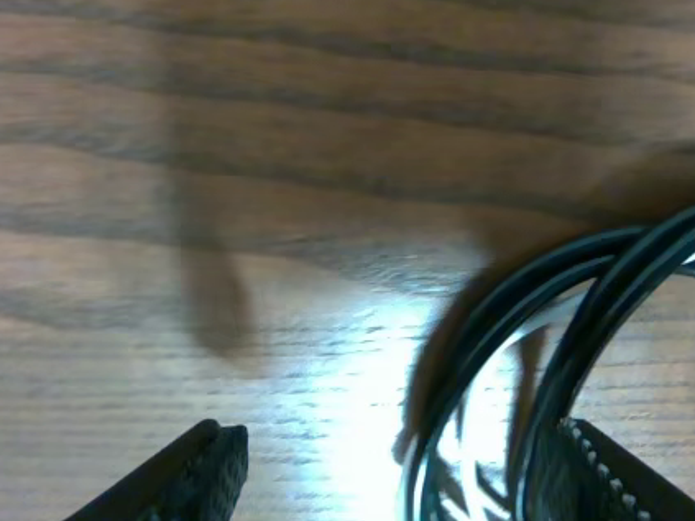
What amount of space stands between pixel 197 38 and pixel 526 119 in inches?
2.33

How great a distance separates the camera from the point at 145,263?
0.11 metres

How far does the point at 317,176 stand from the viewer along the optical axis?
100 mm

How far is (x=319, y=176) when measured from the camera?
0.10 metres

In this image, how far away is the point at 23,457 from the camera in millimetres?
125

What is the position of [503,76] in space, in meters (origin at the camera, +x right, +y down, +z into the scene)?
(0.028, -0.033, 0.092)

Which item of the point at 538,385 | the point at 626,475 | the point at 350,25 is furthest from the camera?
the point at 538,385

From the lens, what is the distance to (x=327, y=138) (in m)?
0.10

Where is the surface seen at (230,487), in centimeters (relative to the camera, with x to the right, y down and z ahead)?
(-2.2, 4.4, 10.5)

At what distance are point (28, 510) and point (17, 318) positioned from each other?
5.0cm

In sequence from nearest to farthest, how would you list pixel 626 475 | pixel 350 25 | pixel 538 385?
1. pixel 626 475
2. pixel 350 25
3. pixel 538 385

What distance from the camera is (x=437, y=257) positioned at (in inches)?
4.09

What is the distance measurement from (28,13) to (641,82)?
0.350ft

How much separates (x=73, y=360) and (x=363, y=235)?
0.219 ft

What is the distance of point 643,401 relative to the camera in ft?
0.37

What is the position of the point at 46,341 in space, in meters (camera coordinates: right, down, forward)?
(-0.061, 0.017, 0.115)

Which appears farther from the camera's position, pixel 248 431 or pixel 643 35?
pixel 248 431

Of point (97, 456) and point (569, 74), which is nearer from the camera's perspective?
point (569, 74)

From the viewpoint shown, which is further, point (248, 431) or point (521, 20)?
point (248, 431)

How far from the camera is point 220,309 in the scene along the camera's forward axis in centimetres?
11.0

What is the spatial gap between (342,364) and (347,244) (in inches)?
1.04

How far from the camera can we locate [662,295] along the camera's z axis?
104mm

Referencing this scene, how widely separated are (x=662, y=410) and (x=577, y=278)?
0.134 ft
